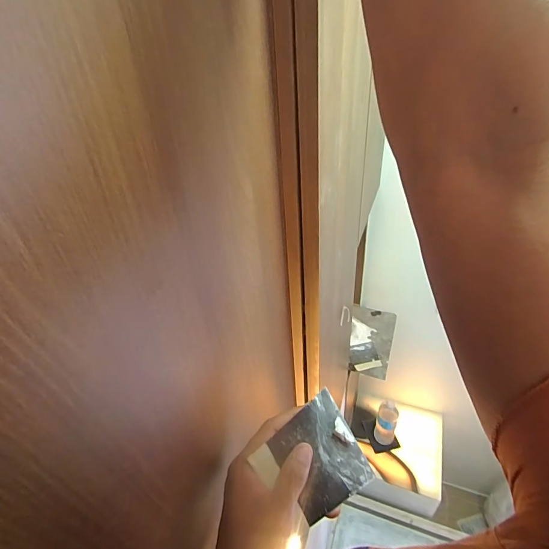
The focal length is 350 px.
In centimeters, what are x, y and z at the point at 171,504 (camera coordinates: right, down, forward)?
(-7.6, 16.8, 25.8)

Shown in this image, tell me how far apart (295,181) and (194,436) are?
25.6cm

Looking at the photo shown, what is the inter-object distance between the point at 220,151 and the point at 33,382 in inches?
6.91

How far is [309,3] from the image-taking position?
0.274 meters

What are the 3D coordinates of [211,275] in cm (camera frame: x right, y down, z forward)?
(-4.6, 0.1, 25.9)

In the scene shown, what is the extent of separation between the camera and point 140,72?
16.4 centimetres

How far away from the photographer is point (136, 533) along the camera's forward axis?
0.724 feet

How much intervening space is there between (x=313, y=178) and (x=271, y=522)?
0.313 metres

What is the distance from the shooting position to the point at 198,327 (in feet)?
0.832

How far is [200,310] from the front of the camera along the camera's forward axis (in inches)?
9.95

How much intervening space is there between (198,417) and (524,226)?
9.86 inches

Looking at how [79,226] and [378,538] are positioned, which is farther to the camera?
[378,538]

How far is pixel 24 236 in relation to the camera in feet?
0.409

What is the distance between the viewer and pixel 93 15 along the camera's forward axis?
13.6 centimetres

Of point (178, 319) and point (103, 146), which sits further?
point (178, 319)

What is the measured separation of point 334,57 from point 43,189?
0.979 ft

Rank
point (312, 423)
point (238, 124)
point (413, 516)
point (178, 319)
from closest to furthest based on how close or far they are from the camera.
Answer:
1. point (178, 319)
2. point (238, 124)
3. point (312, 423)
4. point (413, 516)

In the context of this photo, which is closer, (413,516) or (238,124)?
(238,124)

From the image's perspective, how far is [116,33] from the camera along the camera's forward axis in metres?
0.148

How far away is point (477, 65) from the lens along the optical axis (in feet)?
0.571

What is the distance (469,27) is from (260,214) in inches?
7.89

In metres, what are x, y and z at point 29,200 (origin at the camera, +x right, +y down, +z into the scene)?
(-0.087, -0.026, 0.125)

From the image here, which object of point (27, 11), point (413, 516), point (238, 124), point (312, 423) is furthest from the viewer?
point (413, 516)
